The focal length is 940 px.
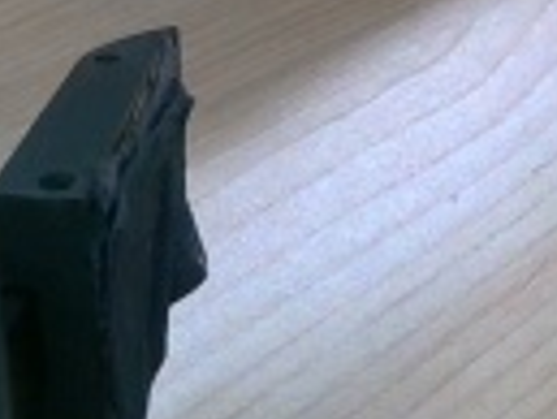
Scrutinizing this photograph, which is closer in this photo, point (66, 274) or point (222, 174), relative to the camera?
point (66, 274)

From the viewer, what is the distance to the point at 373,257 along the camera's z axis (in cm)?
18.3

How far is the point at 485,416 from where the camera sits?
0.571 feet

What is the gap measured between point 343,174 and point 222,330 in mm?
39

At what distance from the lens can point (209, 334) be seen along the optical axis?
0.175 m

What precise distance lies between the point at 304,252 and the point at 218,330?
0.022 meters

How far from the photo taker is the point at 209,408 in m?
0.170

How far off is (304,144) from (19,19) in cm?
6.5

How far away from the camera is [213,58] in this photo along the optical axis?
0.642 feet

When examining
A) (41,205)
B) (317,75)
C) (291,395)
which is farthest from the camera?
(317,75)

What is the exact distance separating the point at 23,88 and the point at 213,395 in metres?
0.072

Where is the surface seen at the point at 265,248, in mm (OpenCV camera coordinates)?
(-2, 7, 182)

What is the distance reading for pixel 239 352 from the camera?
0.174 m

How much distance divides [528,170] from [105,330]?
0.133 meters

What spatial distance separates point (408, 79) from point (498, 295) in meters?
0.049

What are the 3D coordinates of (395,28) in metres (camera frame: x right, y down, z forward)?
(0.026, -0.040, 0.203)

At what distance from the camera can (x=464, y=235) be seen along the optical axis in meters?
0.187

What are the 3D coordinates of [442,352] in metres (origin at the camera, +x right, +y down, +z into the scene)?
(0.031, 0.026, 0.178)

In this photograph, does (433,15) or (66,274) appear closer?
(66,274)

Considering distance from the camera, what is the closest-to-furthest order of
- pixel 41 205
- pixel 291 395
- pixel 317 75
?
pixel 41 205
pixel 291 395
pixel 317 75

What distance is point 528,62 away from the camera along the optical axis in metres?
0.202

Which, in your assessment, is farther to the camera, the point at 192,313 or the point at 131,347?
the point at 192,313

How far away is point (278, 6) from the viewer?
202 mm
